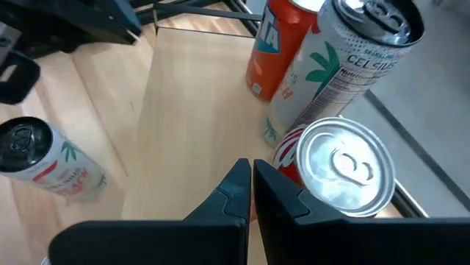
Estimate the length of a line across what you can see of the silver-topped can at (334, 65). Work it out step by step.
Actual size ≈ 5.2 cm
Edges: (308, 32), (358, 95)
Apparent size = √((358 − 308)² + (95 − 32)²) = 80 px
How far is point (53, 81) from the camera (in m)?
0.414
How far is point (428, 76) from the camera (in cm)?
179.0
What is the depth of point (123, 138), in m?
0.387
